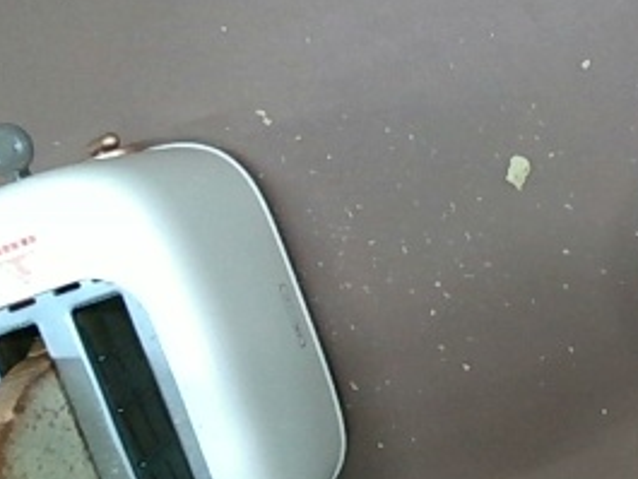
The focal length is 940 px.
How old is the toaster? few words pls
Can't tell from the photo.
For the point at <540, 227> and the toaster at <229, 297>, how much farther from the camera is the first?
91 mm.
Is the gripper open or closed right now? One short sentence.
I can't tell, since no gripper is visible in the photo.
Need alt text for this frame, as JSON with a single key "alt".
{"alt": "Top-down view of part of a pale toaster with bread in one slot, on a grey-brown surface scattered with crumbs."}
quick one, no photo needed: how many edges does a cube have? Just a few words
12 edges
